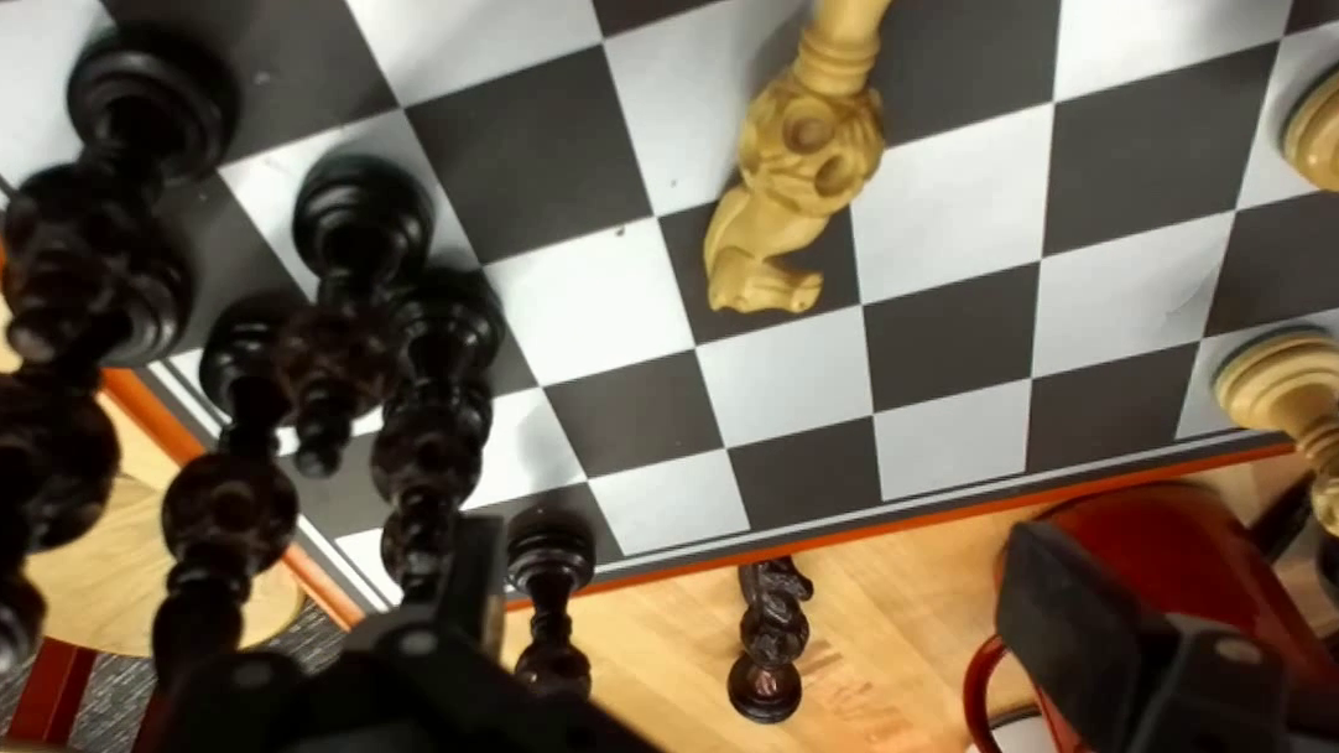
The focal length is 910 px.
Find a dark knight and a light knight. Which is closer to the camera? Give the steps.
Dark knight: at (772, 633), depth ≈ 32.4 cm
Light knight: at (803, 162), depth ≈ 15.3 cm
Depths: 15.3 < 32.4
Closer: light knight
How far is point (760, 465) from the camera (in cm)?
25.1
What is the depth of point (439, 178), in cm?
17.9
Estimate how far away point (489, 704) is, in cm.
9.6
